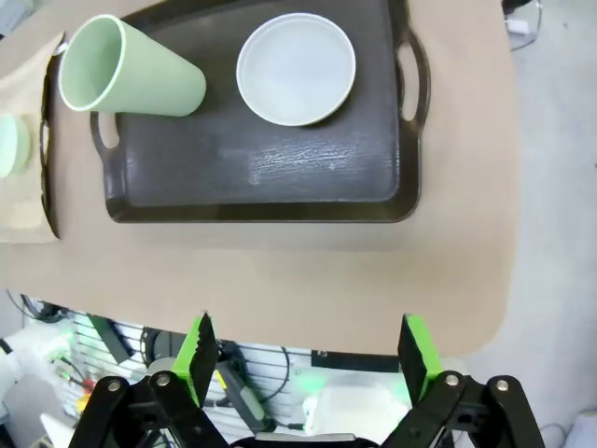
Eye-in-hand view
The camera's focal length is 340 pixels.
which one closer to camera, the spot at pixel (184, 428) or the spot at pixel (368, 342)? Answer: the spot at pixel (184, 428)
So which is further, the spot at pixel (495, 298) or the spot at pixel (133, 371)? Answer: the spot at pixel (133, 371)
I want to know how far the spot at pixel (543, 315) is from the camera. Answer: about 1.147 meters
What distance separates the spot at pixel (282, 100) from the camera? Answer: about 0.334 meters
